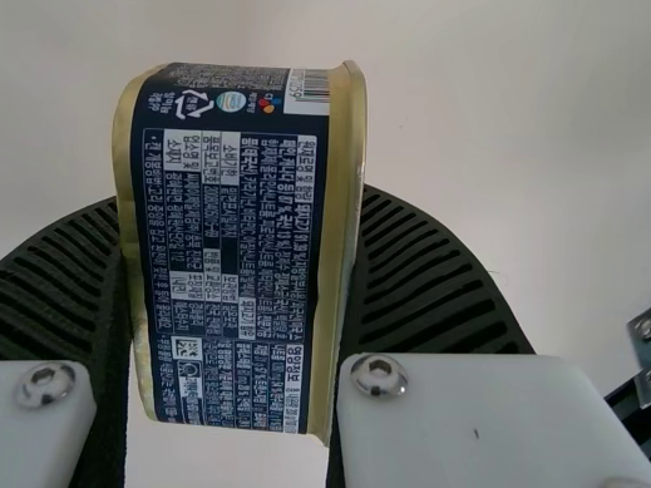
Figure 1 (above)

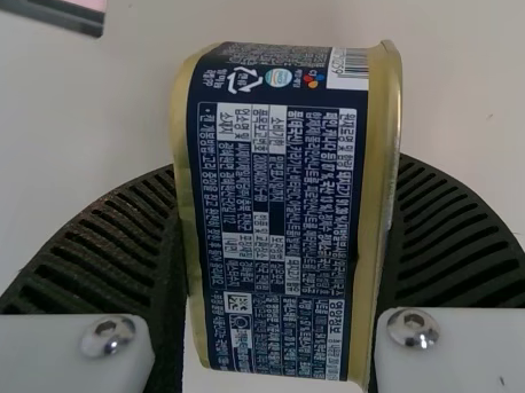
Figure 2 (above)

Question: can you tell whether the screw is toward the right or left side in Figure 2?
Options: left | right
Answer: left

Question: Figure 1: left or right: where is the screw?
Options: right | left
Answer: left

